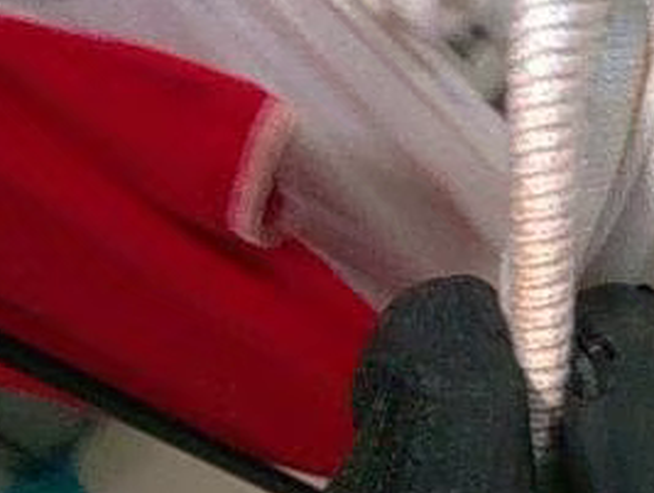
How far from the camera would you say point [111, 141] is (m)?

It's 0.567 metres away.

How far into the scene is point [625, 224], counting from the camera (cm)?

I'd say 8.7 centimetres.

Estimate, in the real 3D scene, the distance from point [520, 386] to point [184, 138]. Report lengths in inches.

About 19.8 inches, straight-line.

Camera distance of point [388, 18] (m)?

Approximately 0.588 metres.

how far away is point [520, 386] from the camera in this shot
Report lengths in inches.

2.8 inches or so.

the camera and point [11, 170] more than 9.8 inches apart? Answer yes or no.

Yes

